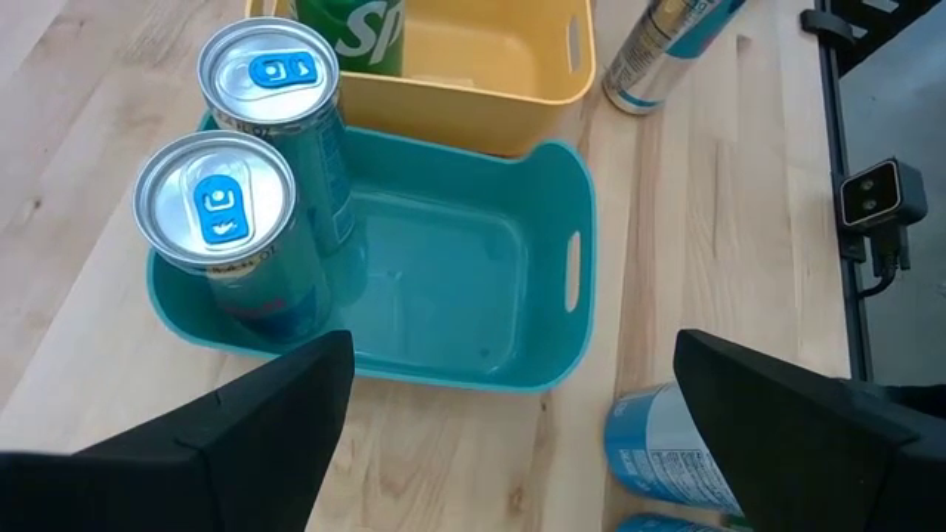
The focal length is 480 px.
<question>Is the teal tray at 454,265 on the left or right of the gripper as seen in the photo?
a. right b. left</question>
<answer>b</answer>
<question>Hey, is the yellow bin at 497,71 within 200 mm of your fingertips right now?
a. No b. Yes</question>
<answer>a</answer>
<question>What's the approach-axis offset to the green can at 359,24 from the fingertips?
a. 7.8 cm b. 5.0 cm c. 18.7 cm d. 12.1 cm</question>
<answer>c</answer>
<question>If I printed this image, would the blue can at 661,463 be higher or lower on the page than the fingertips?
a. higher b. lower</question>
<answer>b</answer>
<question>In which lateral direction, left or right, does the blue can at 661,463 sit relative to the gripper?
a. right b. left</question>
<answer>a</answer>
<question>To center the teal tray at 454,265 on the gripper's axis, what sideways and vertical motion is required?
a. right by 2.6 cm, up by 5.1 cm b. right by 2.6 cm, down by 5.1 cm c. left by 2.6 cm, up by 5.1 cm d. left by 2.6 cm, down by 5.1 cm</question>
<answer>d</answer>
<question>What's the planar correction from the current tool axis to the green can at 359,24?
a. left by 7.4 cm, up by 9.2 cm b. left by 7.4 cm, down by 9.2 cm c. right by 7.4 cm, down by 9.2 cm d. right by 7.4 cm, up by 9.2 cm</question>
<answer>a</answer>
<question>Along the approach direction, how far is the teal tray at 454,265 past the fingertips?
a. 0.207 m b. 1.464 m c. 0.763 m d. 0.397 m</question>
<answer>a</answer>
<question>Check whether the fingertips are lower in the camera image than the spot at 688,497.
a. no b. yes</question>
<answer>a</answer>
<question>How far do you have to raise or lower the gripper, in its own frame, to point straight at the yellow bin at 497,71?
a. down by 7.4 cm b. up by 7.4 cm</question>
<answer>b</answer>
